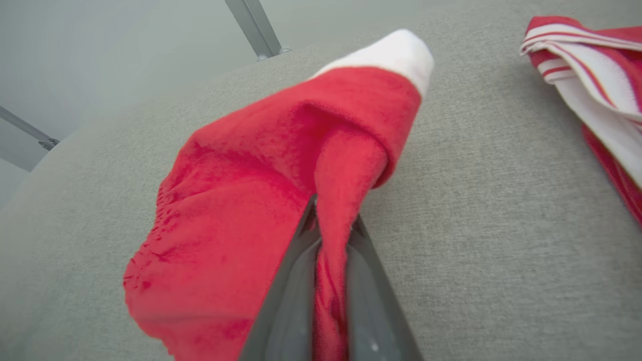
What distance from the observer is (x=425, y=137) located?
175 mm

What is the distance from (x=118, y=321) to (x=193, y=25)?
64.9cm

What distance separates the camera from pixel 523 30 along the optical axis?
0.206 meters

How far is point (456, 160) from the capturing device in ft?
0.518

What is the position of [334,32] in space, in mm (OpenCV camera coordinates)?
(34, -347, 578)

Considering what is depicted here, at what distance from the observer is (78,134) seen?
444 mm

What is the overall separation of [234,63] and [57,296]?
0.615 meters

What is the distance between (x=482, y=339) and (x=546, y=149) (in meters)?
0.114

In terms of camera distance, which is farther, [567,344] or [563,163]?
[563,163]

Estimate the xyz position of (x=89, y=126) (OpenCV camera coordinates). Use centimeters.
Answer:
(-43.8, -10.0, 45.1)

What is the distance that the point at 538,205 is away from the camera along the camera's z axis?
5.12 inches

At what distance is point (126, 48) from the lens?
63.8cm

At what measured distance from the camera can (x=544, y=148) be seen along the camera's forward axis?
144mm

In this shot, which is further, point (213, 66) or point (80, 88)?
point (80, 88)

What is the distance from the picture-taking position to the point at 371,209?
0.159 metres

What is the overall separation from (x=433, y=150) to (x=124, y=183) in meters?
0.315

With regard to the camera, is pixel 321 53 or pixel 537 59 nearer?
pixel 537 59
